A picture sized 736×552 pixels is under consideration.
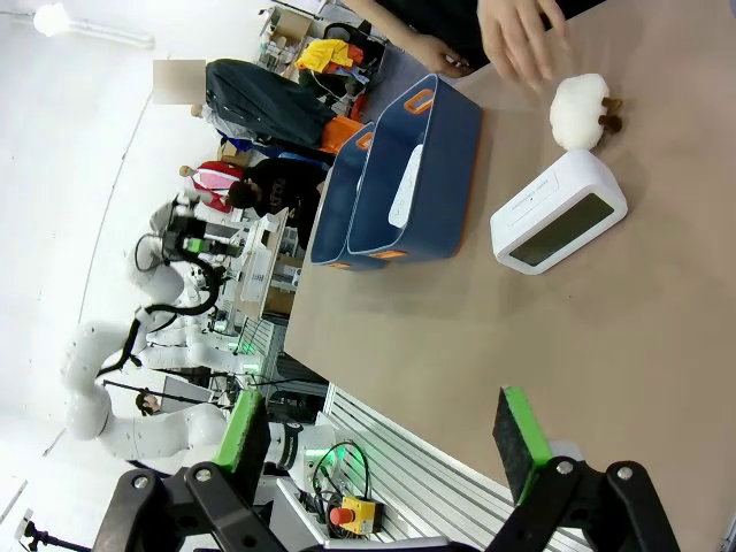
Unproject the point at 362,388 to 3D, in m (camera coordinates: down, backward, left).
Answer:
(0.183, -0.718, 0.010)

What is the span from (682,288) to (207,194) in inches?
202.31

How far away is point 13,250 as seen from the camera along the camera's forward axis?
11.574 ft

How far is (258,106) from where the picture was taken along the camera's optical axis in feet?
6.240

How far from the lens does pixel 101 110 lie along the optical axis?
383.6cm

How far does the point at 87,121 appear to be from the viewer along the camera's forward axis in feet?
12.396

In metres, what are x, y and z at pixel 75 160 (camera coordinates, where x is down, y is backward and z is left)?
(-1.417, -3.788, 3.361)

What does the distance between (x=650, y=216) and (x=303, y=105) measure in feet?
6.370

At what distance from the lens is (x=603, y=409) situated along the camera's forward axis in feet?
1.025

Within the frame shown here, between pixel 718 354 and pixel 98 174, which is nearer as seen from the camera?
pixel 718 354

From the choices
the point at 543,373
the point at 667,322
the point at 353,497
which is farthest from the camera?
the point at 353,497

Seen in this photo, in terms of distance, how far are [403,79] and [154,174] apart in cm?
299.1

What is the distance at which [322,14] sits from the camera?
13.529ft

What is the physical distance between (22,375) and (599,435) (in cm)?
561.3

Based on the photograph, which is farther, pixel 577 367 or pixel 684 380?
pixel 577 367

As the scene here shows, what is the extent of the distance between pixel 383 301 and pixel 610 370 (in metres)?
0.454

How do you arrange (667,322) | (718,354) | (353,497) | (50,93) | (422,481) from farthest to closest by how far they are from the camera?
(50,93) > (353,497) > (422,481) > (667,322) > (718,354)

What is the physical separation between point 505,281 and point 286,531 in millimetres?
1077

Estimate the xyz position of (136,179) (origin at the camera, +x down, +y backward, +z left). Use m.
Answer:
(-1.206, -4.204, 2.690)

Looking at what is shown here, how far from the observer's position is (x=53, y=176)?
12.074 feet

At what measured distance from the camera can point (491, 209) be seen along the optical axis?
52.2cm

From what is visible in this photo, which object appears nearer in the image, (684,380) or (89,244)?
(684,380)

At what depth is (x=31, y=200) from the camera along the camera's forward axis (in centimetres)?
358.0
